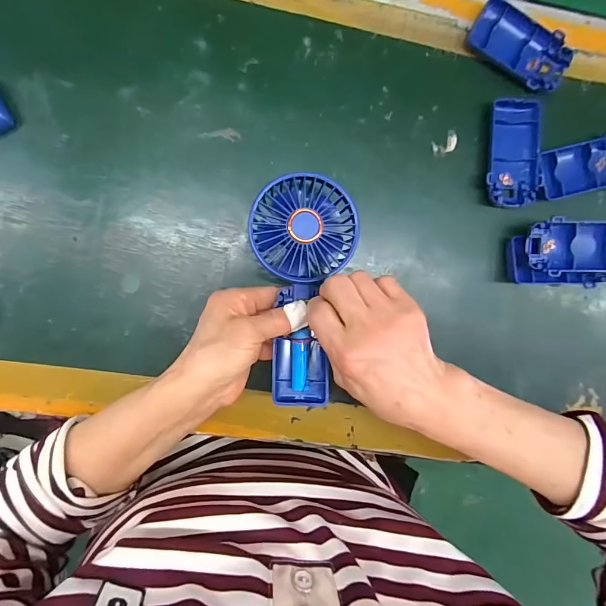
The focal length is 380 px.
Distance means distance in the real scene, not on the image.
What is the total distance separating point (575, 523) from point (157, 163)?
0.401 metres

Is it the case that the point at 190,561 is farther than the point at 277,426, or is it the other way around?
the point at 277,426

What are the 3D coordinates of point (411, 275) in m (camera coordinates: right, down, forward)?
(0.100, -0.028, 0.360)

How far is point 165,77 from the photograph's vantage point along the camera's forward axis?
0.997 ft

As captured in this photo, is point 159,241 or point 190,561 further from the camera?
point 159,241

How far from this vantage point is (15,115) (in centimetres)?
29.0

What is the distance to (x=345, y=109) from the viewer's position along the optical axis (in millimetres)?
333

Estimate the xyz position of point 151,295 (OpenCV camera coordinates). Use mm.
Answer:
(-133, -7, 319)

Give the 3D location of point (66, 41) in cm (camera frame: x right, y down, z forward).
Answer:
(-20.1, -22.2, 28.9)

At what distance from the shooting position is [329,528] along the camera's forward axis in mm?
252

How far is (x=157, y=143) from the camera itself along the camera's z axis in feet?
1.006

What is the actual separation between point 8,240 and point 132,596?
278 millimetres

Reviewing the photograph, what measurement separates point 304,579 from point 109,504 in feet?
0.532

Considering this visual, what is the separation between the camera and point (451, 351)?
0.373 meters

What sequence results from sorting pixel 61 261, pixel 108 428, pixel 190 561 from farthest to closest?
pixel 61 261 > pixel 108 428 > pixel 190 561

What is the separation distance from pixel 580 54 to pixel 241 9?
12.64 inches

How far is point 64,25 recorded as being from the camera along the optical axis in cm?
28.7

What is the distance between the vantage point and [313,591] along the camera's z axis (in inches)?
8.68

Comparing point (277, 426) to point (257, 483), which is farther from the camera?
point (277, 426)

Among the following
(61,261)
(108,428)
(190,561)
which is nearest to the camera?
(190,561)

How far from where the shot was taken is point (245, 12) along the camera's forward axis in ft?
1.014

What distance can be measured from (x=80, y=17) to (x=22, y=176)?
0.472ft

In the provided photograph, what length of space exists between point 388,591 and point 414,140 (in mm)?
341
